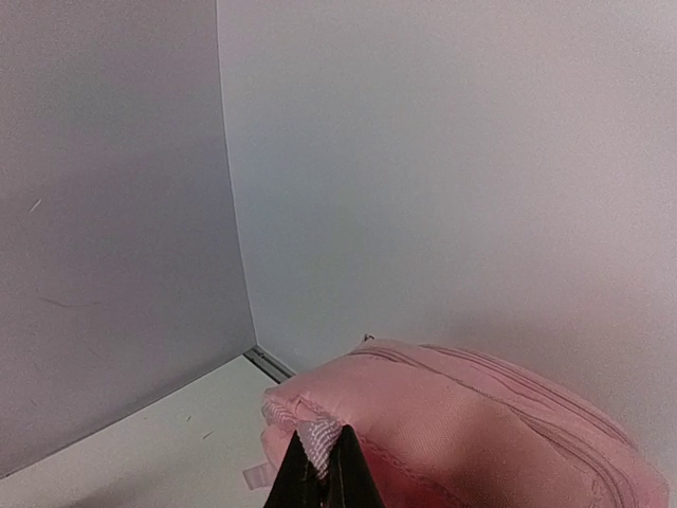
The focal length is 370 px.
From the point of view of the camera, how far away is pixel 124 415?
2.091 feet

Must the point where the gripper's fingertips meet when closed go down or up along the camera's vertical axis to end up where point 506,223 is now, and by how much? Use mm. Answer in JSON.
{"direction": "up", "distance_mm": 84}

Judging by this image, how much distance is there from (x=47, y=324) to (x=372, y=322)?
1.857ft

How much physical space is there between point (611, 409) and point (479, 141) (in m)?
0.34

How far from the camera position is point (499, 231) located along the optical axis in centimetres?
36.1

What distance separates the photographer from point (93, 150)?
501 mm

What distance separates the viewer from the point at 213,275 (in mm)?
754

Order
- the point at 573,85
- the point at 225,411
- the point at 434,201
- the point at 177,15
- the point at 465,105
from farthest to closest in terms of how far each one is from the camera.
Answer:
the point at 225,411
the point at 177,15
the point at 434,201
the point at 465,105
the point at 573,85

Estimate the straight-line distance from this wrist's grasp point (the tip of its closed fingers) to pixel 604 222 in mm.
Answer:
323

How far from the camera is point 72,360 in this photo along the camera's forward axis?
0.55m

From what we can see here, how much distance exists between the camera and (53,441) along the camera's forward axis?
0.52 metres

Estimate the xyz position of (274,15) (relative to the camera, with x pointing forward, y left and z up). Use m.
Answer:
(0.481, 0.088, 0.374)

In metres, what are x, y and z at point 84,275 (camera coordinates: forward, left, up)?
(0.540, 0.433, -0.036)

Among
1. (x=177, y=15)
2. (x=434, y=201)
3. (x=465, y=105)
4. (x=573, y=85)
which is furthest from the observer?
(x=177, y=15)

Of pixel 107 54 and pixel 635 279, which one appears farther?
pixel 107 54

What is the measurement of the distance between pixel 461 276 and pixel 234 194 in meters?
0.50

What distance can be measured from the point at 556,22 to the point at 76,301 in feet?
2.55

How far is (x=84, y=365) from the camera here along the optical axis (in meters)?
0.57

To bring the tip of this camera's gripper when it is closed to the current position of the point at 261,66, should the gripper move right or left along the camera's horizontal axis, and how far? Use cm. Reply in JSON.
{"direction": "left", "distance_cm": 11.6}

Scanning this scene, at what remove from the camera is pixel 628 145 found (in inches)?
9.32

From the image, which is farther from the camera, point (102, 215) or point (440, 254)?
point (102, 215)

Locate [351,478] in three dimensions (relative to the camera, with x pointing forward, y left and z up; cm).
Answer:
(6.7, -0.4, -4.7)

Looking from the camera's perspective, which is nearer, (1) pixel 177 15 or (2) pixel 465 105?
(2) pixel 465 105

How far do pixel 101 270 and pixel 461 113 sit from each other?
2.015ft

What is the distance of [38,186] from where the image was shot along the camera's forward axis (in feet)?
1.46

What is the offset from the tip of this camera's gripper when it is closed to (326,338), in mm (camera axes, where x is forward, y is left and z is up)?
(561, 10, -101)

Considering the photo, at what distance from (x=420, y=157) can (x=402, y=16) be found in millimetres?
168
